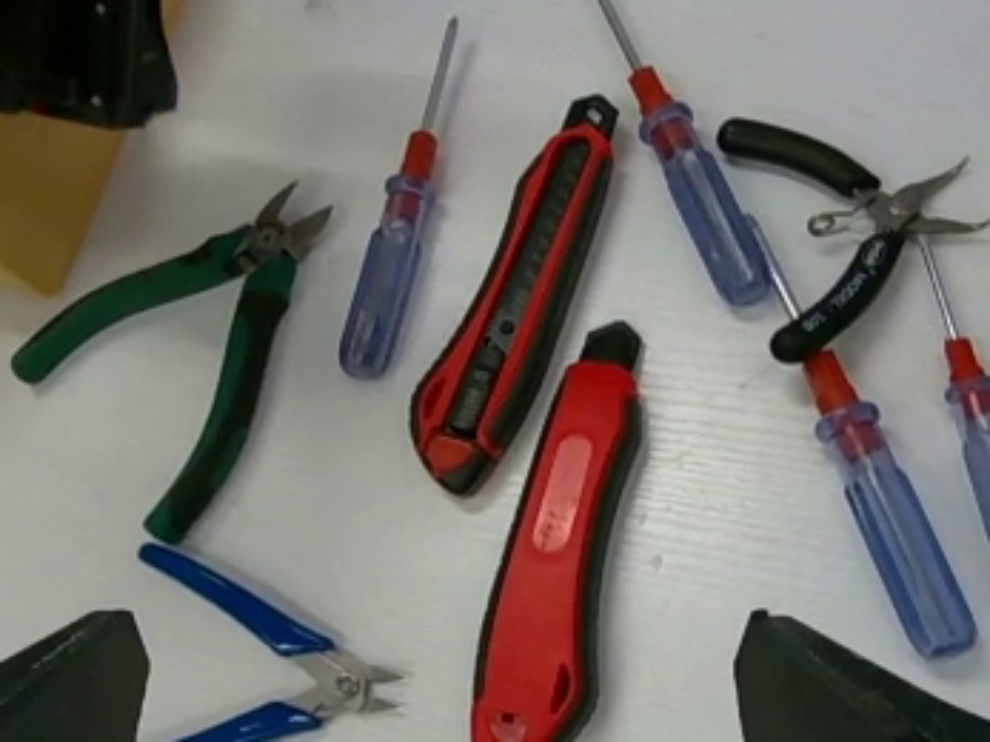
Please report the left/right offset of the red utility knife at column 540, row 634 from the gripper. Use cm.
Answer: right: 3.3 cm
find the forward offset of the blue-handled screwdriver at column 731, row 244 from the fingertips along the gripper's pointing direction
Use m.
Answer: ~0.231 m
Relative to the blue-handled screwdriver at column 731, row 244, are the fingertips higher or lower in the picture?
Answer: lower
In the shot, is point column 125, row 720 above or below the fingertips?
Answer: below
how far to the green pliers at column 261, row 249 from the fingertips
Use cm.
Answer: ~33.6 cm
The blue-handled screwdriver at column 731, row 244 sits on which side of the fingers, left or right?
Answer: right
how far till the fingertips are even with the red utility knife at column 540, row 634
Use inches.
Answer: ~4.6 in
